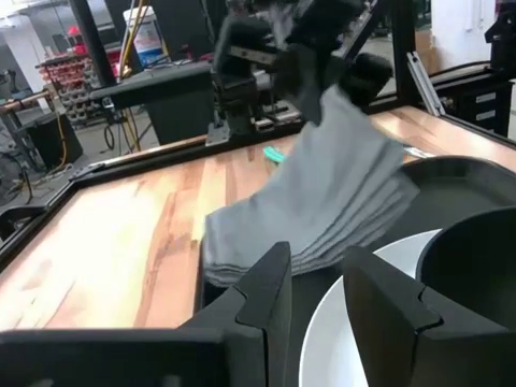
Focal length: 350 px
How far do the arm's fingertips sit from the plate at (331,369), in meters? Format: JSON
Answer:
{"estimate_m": 0.146}
